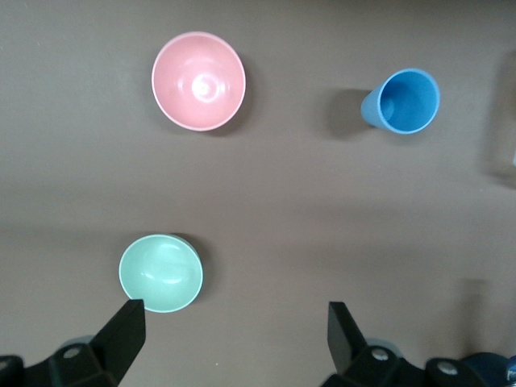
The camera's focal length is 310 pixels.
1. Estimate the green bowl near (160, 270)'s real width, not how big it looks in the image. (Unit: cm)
13.5 cm
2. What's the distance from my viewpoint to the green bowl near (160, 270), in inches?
21.7 in
